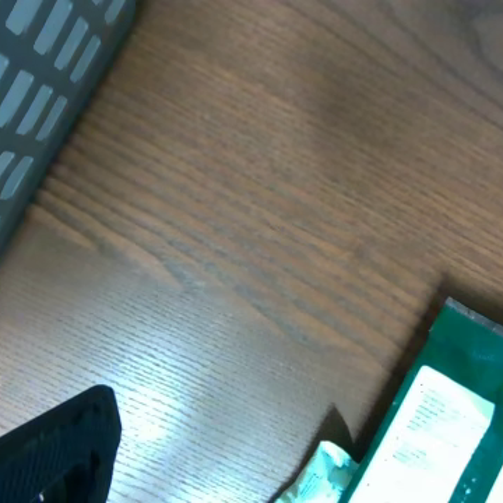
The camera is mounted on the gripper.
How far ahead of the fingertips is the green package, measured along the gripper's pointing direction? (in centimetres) That'd be 13.4 cm.
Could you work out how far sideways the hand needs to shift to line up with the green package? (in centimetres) Best guess: 9.3 cm to the right.
